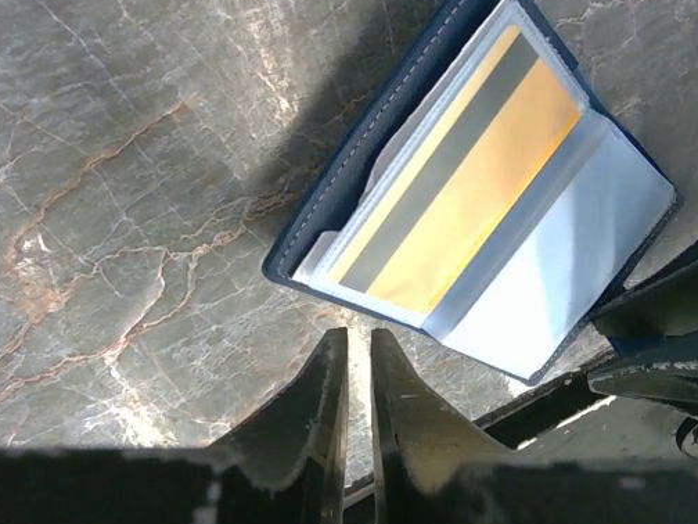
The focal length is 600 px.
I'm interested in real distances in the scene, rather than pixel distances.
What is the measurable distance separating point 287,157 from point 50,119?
6.1cm

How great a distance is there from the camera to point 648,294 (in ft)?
0.753

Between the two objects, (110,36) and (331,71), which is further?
(331,71)

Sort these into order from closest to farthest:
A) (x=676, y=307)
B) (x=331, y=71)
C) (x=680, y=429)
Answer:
(x=331, y=71) → (x=676, y=307) → (x=680, y=429)

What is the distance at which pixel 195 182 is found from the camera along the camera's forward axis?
0.168 m

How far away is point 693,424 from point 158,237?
1.040ft

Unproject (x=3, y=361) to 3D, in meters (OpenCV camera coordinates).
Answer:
(-0.097, 0.028, 0.171)

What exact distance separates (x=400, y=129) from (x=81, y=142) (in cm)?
8.4

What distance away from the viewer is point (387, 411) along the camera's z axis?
0.303 feet

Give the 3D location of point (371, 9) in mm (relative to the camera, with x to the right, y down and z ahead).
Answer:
(6, -69, 164)

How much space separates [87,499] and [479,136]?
165 millimetres

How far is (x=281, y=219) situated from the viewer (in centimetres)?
18.4

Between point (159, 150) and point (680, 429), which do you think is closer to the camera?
point (159, 150)

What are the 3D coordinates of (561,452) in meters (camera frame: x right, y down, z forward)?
(0.112, 0.100, 0.310)

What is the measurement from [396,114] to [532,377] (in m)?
0.137

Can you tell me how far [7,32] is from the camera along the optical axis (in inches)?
5.34

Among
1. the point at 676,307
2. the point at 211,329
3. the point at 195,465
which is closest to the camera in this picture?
the point at 195,465

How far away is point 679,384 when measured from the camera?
0.714ft

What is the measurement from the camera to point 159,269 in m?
0.176

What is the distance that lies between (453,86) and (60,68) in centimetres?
10.1

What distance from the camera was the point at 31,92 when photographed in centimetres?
14.3

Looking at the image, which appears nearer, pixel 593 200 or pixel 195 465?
pixel 195 465

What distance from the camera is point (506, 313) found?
221mm
